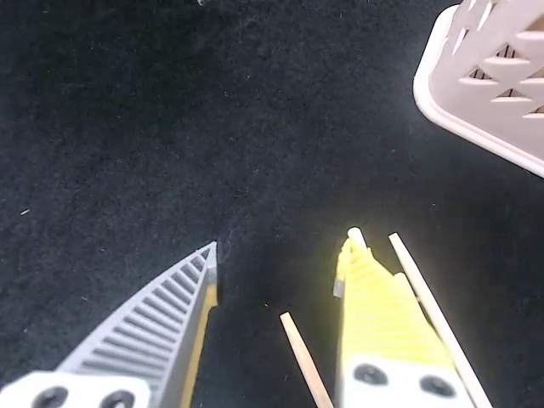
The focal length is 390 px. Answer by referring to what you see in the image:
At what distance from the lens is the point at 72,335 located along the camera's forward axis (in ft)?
0.476

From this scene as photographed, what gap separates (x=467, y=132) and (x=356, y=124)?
0.054 m

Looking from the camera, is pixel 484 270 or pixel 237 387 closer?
pixel 237 387

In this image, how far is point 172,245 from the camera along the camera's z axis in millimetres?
158

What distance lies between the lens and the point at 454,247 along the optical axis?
17.4cm

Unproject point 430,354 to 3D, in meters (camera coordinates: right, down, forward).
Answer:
(0.036, 0.033, 0.083)

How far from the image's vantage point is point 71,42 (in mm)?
172

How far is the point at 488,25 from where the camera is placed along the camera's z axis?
0.142 m

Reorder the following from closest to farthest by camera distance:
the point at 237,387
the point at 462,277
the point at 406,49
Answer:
the point at 237,387
the point at 462,277
the point at 406,49

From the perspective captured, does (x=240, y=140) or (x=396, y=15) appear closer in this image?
(x=240, y=140)

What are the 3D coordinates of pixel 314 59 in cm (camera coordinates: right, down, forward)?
(2.5, -6.7, 18.7)

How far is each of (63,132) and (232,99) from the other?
73 millimetres

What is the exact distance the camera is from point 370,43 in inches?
7.62

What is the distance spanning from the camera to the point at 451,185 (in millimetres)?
181

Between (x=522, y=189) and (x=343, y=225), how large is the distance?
0.301ft

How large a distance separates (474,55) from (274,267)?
0.380ft

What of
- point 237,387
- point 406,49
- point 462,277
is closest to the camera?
point 237,387

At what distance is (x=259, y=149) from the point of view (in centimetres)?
17.3

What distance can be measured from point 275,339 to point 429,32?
0.168 meters

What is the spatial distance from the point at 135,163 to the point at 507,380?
18.3cm

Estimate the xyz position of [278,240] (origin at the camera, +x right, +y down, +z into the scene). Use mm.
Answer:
(7, 18, 164)

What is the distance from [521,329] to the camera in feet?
0.558
